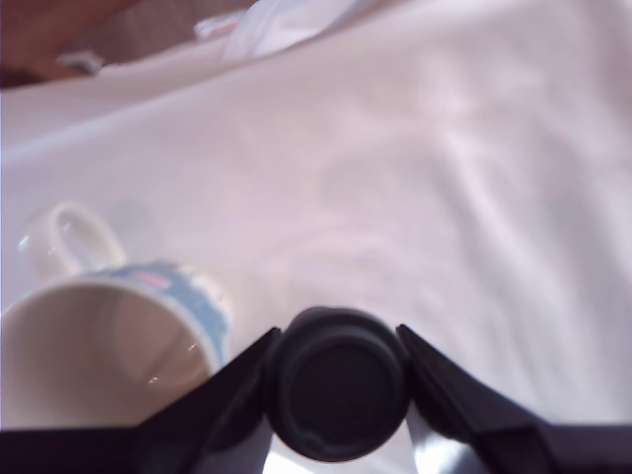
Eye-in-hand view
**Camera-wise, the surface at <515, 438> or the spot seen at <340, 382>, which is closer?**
the surface at <515, 438>

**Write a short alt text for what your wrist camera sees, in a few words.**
Patterned mug on a pale cloth, black gripper in front

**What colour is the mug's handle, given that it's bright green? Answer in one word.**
White

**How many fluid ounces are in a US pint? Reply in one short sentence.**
A US pint has 16 US fluid ounces.

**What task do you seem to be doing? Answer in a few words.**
Possibly reaching for a mug

